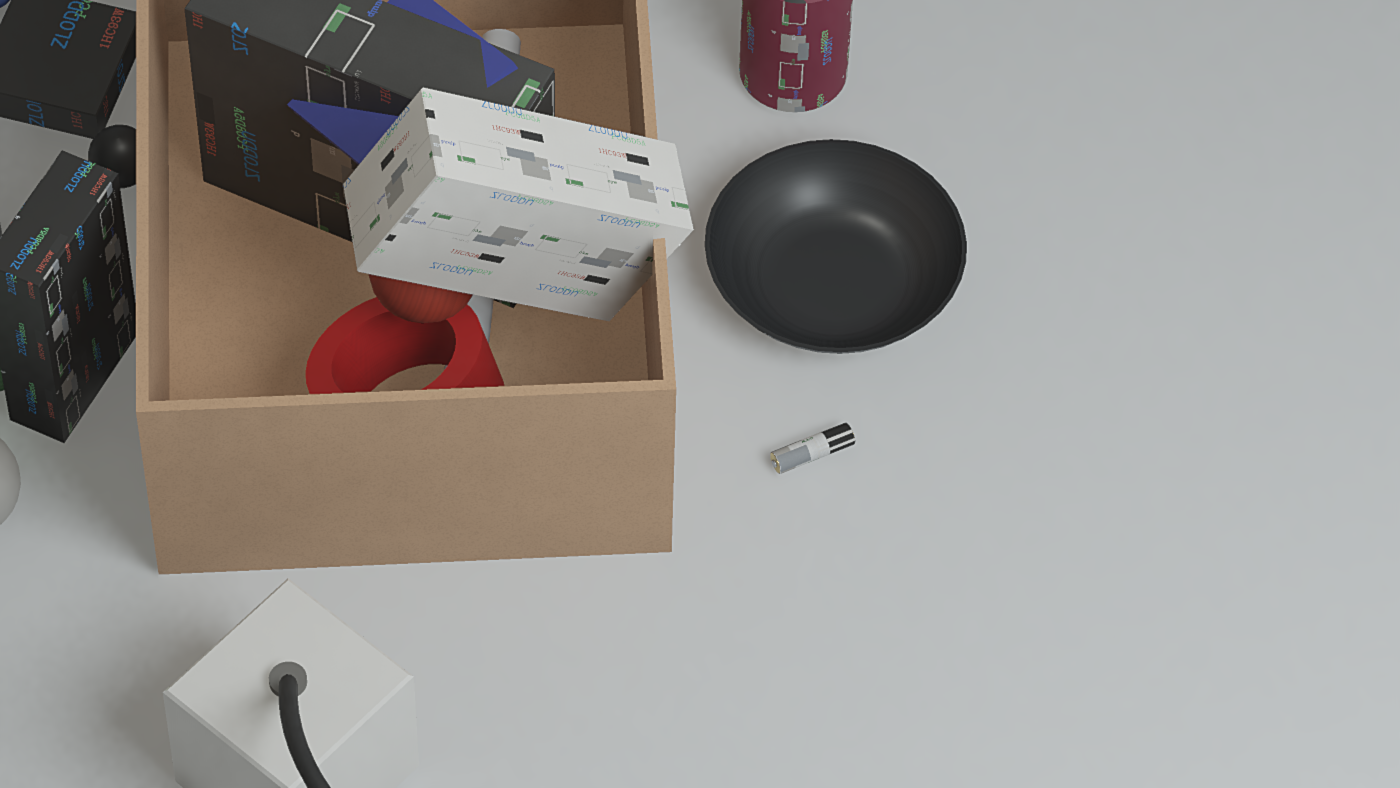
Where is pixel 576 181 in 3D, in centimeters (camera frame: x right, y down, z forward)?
(-7.0, -12.0, 268.6)

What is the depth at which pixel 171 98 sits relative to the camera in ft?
9.765

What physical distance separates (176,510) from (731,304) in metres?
0.363

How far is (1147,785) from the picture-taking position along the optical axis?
2.718m

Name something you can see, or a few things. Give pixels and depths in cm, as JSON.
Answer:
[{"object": "box", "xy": [64, 296], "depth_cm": 274.3}, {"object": "ball", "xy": [116, 152], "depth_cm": 291.0}]

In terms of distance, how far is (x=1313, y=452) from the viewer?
284.8 centimetres

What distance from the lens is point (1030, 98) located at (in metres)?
2.994

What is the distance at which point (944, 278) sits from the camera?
2886 mm

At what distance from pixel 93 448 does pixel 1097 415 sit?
599 mm

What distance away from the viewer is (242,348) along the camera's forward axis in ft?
9.421

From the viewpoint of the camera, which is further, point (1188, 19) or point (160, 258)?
point (1188, 19)

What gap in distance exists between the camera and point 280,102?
283.1cm

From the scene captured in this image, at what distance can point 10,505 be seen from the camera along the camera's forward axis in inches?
109.02

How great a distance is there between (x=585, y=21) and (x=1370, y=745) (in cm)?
69.0

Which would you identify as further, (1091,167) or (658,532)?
(1091,167)

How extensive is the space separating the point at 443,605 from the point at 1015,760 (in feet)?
1.130

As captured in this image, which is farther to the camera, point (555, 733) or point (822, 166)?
point (822, 166)

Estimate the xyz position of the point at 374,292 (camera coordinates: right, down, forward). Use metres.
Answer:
(-0.189, -0.059, 2.771)
